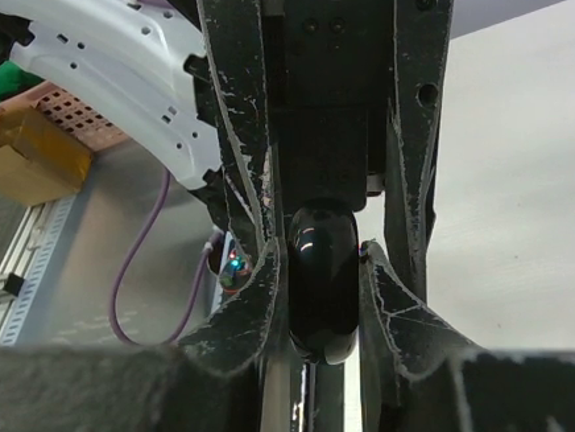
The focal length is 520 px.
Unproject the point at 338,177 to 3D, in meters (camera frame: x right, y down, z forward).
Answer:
(0.021, -0.016, 0.210)

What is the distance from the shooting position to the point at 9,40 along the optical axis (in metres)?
0.423

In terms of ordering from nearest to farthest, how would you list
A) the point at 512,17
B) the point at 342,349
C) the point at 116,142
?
1. the point at 342,349
2. the point at 512,17
3. the point at 116,142

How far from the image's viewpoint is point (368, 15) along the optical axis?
17.9cm

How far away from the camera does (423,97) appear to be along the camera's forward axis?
17.5cm

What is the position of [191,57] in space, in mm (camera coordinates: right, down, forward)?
(-61, -101, 332)

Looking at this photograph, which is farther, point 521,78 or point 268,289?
point 521,78

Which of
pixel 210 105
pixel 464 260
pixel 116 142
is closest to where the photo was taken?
pixel 210 105

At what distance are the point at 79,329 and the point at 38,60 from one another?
15.50 inches

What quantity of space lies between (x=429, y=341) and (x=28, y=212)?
100.5 centimetres

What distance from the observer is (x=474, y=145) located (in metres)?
0.556

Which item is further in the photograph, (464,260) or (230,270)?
(230,270)

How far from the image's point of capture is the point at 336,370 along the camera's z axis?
1.635ft

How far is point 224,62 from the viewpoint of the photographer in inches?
6.85

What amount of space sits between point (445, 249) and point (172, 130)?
28.6 cm

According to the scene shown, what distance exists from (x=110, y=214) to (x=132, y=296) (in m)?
0.184

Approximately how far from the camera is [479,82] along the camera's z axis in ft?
1.976

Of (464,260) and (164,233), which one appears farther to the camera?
(164,233)

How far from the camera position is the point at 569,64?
55.1 centimetres

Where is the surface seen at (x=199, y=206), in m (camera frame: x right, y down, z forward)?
(-0.121, -0.013, 0.731)

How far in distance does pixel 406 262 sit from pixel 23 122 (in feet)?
2.630

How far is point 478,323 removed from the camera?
1.469ft

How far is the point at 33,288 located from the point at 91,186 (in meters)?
0.188
